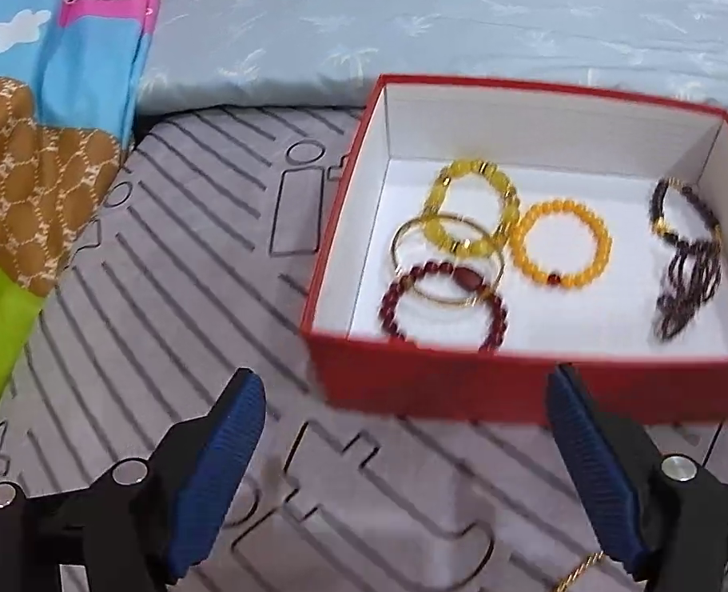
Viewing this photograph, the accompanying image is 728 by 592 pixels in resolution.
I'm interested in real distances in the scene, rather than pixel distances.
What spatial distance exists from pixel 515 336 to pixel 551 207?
94 mm

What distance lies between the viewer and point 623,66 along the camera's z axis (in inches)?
12.59

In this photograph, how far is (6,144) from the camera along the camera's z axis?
29.9 cm

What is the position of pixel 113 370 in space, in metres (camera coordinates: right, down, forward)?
(-0.134, 0.042, 0.237)

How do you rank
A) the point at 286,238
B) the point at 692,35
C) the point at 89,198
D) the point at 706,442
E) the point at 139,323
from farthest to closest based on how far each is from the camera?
1. the point at 692,35
2. the point at 89,198
3. the point at 286,238
4. the point at 139,323
5. the point at 706,442

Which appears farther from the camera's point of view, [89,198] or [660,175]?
[89,198]

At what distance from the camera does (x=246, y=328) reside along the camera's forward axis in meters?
0.25

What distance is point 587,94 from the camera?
0.25m

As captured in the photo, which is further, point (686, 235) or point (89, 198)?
point (89, 198)

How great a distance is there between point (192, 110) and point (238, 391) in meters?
0.34

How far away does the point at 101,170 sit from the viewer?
1.113 ft

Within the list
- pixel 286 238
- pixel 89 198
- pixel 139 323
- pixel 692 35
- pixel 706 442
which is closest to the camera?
pixel 706 442

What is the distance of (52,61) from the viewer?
344mm

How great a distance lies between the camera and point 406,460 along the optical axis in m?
0.20

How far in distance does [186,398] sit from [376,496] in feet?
0.33

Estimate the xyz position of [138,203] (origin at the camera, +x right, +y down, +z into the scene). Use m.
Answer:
(-0.159, -0.061, 0.315)

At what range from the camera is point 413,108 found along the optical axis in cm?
28.6

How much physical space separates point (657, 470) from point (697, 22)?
1.815 feet

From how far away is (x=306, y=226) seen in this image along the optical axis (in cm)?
28.9

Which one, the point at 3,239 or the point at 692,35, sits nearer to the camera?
the point at 3,239

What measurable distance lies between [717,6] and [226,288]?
0.66 m

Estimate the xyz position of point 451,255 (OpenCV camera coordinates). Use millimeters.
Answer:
(47, -22, 264)

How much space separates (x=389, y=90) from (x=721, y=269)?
0.23 m
